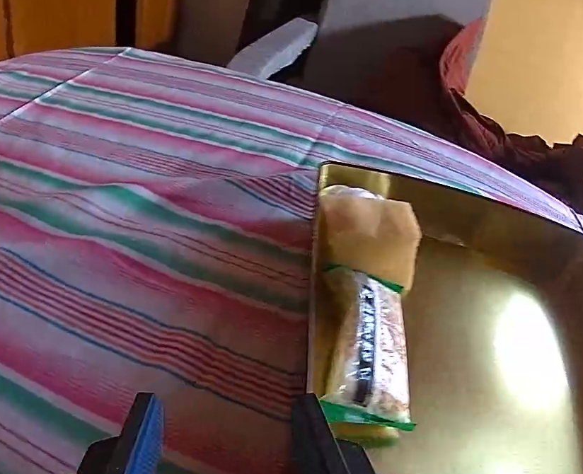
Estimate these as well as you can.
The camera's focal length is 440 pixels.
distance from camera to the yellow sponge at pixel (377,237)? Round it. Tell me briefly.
Along the camera's viewing axis, the yellow sponge at pixel (377,237) is 0.27 m out.
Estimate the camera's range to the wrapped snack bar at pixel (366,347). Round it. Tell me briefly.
The wrapped snack bar at pixel (366,347) is at a depth of 0.23 m.
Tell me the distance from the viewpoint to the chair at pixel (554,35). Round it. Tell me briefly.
The camera is separated from the chair at pixel (554,35) by 0.83 m.
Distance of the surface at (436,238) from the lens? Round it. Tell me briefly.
In this image, the depth of the surface at (436,238) is roughly 0.37 m.
